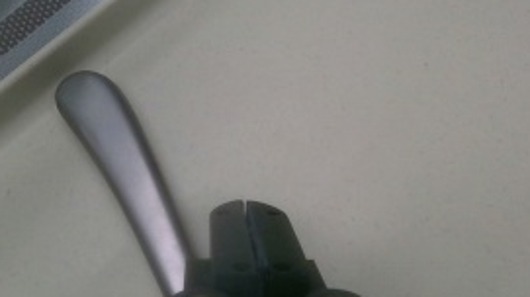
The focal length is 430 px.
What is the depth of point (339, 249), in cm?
11.6
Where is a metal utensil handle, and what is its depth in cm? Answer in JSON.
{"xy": [122, 161], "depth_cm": 12.1}
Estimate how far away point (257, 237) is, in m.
0.087
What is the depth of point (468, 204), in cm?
11.8
